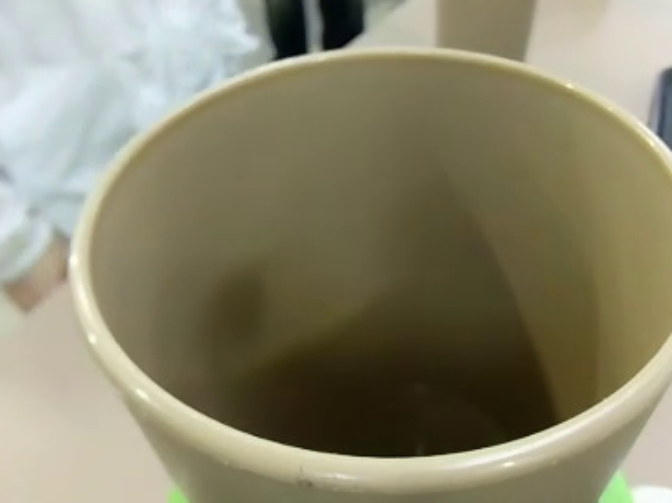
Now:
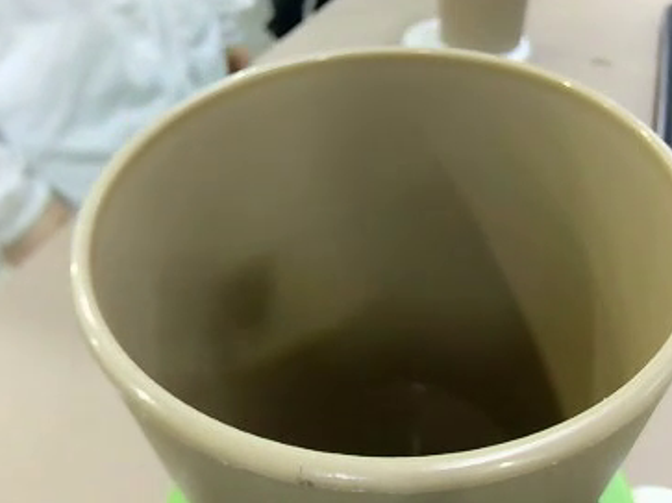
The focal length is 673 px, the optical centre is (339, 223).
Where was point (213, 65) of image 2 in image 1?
hidden
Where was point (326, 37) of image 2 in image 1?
hidden
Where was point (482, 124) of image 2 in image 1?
moved
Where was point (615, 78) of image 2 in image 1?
hidden
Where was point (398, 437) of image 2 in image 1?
out of view
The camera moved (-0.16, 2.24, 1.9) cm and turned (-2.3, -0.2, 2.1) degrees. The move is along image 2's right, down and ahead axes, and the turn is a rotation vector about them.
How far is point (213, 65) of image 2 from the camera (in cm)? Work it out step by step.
In image 1: hidden, so can't triangulate
Estimated depth ≈ 72.2 cm
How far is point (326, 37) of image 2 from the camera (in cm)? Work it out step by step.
In image 1: hidden, so can't triangulate
Estimated depth ≈ 51.3 cm
